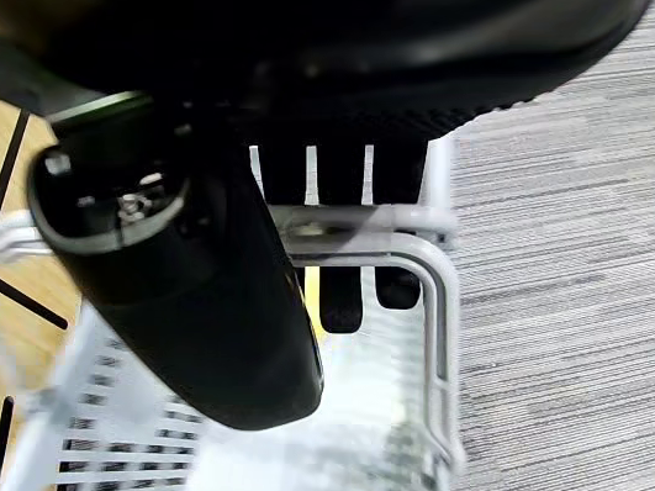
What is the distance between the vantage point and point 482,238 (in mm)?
769

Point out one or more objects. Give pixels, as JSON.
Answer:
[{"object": "basket handle", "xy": [411, 228]}]

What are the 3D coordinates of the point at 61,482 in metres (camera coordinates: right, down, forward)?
(-0.185, 0.165, 0.244)

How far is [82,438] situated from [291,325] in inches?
10.38

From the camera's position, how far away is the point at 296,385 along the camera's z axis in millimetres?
96

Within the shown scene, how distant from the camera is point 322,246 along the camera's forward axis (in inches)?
4.06

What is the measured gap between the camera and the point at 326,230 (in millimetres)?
102

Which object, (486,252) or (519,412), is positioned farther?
(486,252)

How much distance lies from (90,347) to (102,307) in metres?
0.245

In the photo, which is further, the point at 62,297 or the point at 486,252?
the point at 486,252

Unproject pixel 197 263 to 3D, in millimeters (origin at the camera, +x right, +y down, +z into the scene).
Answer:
(-22, 3, 61)

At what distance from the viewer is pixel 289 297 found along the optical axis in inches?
3.20

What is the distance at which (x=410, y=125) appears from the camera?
6.9 cm

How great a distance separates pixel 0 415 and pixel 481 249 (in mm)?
788

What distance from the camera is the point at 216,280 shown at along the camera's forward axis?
0.211 feet

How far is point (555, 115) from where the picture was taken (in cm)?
99.3

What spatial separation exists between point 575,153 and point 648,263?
30.6cm

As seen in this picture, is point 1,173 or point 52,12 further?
point 1,173
